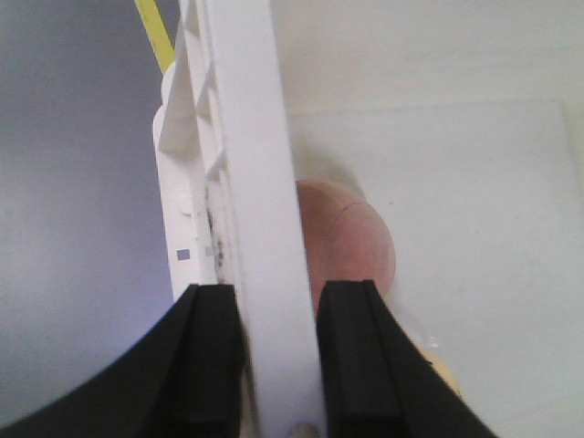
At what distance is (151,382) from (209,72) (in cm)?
8.0

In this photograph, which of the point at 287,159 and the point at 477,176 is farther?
the point at 477,176

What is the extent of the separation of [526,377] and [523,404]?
0.02 m

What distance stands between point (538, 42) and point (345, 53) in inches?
5.66

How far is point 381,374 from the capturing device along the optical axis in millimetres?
77

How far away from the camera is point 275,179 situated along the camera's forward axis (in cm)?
10.2

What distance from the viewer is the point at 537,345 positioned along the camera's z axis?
38.4cm

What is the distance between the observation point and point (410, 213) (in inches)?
14.45

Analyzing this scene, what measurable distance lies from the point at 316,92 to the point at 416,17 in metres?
0.09

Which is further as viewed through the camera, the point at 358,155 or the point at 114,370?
the point at 358,155

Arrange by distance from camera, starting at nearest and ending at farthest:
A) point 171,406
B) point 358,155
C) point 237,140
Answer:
point 171,406, point 237,140, point 358,155

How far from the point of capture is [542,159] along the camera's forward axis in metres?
0.41

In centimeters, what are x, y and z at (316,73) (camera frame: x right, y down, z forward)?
(2.2, -7.9, 28.2)

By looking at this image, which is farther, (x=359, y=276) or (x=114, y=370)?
(x=359, y=276)

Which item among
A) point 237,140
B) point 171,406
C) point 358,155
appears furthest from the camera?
point 358,155

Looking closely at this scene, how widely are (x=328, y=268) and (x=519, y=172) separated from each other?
25.5 centimetres

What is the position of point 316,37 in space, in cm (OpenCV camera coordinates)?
(1.8, -8.3, 23.2)

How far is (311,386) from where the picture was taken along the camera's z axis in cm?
9.2

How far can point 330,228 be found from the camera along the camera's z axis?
24.4 cm

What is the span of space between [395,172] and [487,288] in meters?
0.13

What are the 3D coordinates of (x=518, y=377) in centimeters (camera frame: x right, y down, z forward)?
(19.5, 14.7, 37.3)

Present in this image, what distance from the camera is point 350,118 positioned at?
0.36 metres

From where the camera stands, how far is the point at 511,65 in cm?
33.4
